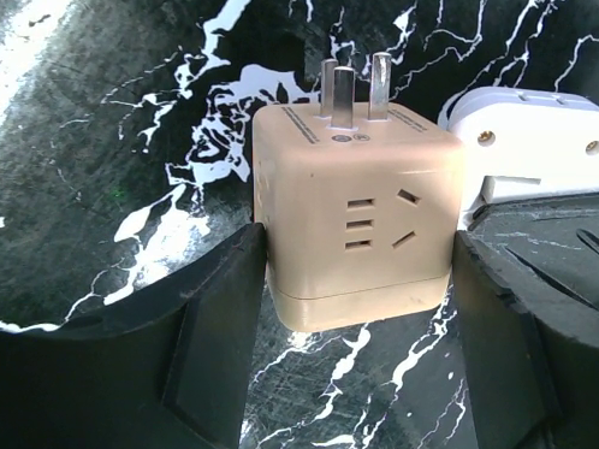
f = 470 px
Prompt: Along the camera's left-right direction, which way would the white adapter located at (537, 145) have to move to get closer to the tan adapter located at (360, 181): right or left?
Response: left

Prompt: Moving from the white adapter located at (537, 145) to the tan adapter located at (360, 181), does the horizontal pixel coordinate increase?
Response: no

